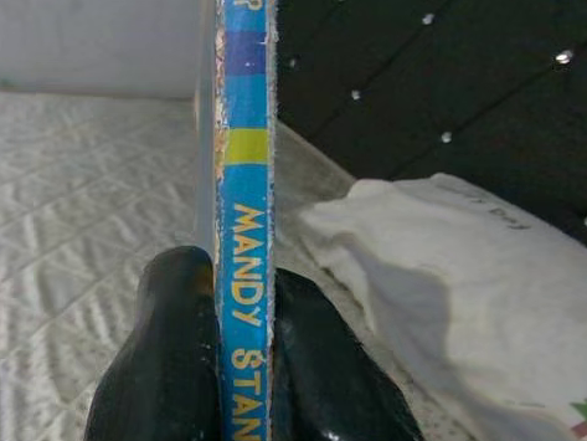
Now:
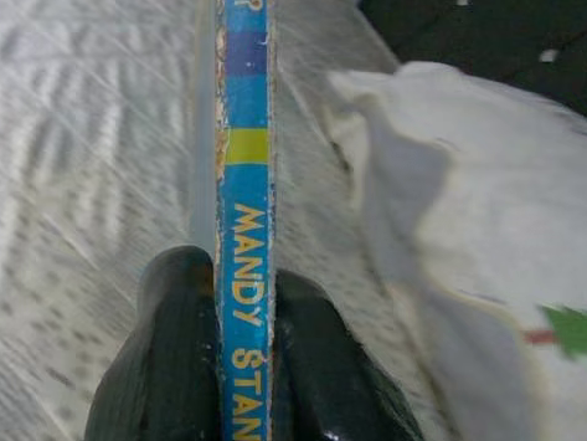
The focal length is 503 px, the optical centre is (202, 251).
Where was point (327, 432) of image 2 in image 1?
on the gripper
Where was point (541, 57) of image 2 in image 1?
[443, 141]
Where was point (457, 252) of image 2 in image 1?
[488, 368]
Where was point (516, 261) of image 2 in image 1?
[536, 367]
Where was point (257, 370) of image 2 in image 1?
moved
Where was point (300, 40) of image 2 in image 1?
hidden
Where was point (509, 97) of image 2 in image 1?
[453, 206]
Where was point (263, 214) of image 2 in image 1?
moved
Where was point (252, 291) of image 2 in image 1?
moved
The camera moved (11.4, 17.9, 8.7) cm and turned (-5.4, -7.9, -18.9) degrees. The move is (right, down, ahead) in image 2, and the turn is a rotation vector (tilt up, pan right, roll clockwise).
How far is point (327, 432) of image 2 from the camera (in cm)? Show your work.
In image 1: it moves with the camera, so can't triangulate
Estimated depth ≈ 5.6 cm
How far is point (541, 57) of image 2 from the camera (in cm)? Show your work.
In image 1: (443, 141)
Lens distortion: small
Corrected for the turn = (443, 141) rotated by (5.4, 7.9, 18.9) degrees = (574, 185)
Parallax in y = 185 - 57 = 128 px
Pixels from centre = 185 - 251 = -66 px
Depth = (focal length × move down - pixels from centre × move ahead) / parallax = (503 × 17.9 - (-66) × 8.7) / 128 = (9003.7 - (-574.2)) / 128 = 9577.9 / 128 = 74.8 cm
